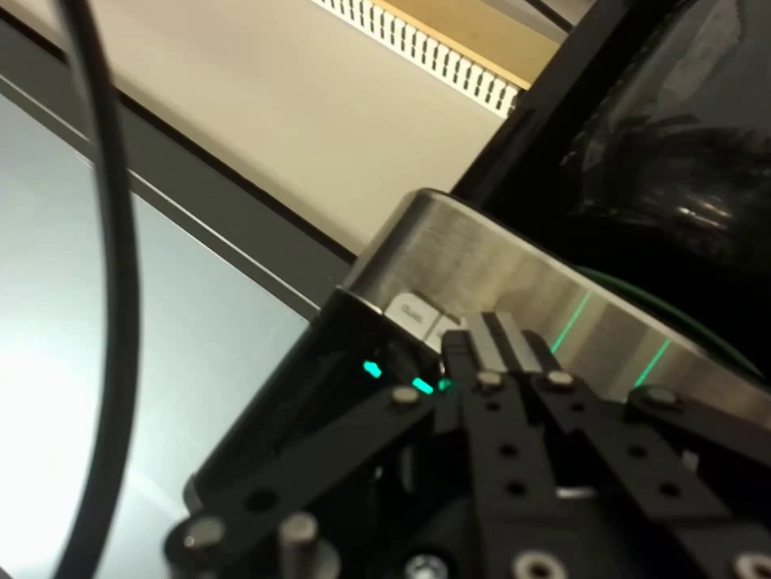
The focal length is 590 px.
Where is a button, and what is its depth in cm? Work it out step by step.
Location: (408, 312)
Edge pixels: (393, 300), (430, 326)
Size in pixels = √((430 - 393)² + (326 - 300)²) = 45 px
True size ≈ 1.5 cm
Distance from the camera = focal length · true size / size in pixels = 590 · 1.5 / 45 = 19.7 cm
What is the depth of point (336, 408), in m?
0.19
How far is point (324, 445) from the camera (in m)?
0.10
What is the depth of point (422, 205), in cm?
20.5
